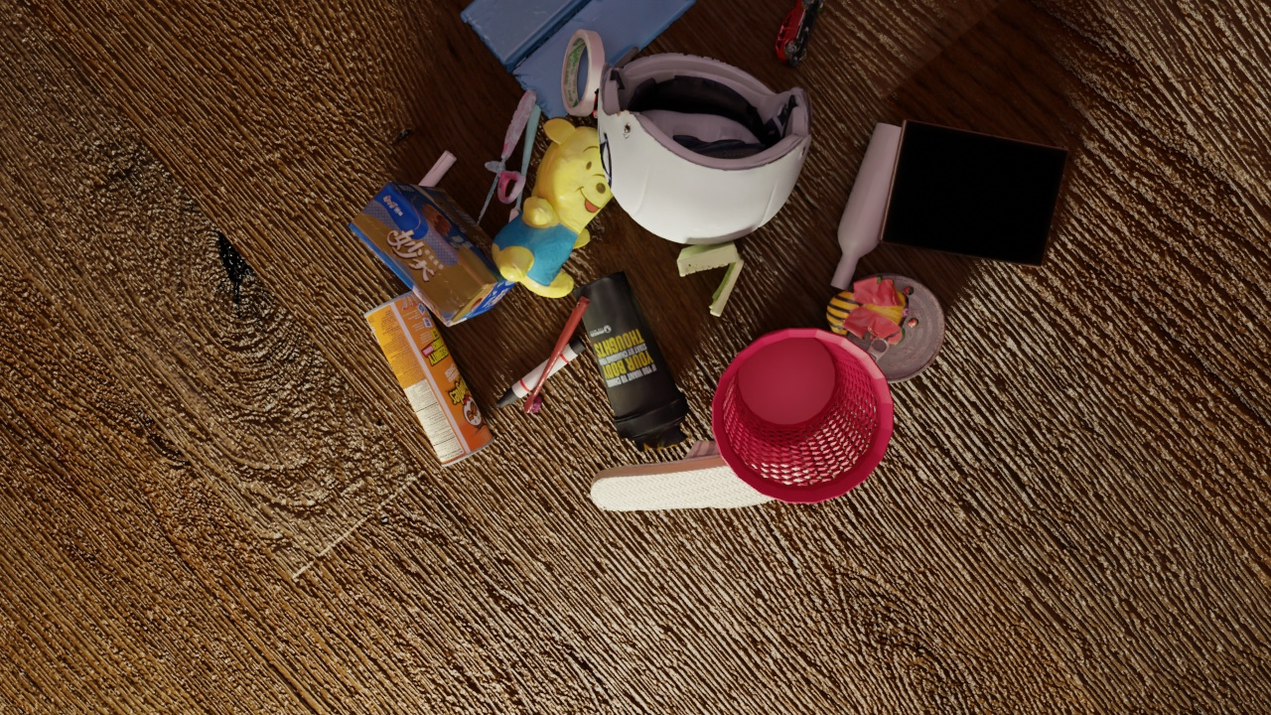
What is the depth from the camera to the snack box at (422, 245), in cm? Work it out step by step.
Edge pixels: (379, 192), (493, 306)
Actual size across the view ≈ 18.9 cm
Size in pixels = √((493 − 379)² + (306 − 192)²) = 161 px
Focal length ≈ 910 px
Distance from the camera = focal length × actual size ÷ size in pixels = 910 × 18.9 ÷ 161 = 106.8 cm
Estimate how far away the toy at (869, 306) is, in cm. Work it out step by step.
Edge pixels: (826, 310), (906, 310)
Actual size across the view ≈ 9.4 cm
Size in pixels = 906 − 826 = 80 px
Distance from the camera = focal length × actual size ÷ size in pixels = 910 × 9.4 ÷ 80 = 106.9 cm
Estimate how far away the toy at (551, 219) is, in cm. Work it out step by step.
Edge pixels: (592, 127), (525, 287)
Actual size across the view ≈ 20.5 cm
Size in pixels = √((592 − 525)² + (287 − 127)²) = 173 px
Distance from the camera = focal length × actual size ÷ size in pixels = 910 × 20.5 ÷ 173 = 107.8 cm
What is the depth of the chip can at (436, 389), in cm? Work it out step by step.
Edge pixels: (389, 300), (470, 455)
Actual size across the view ≈ 22.2 cm
Size in pixels = √((470 − 389)² + (455 − 300)²) = 175 px
Distance from the camera = focal length × actual size ÷ size in pixels = 910 × 22.2 ÷ 175 = 115.4 cm
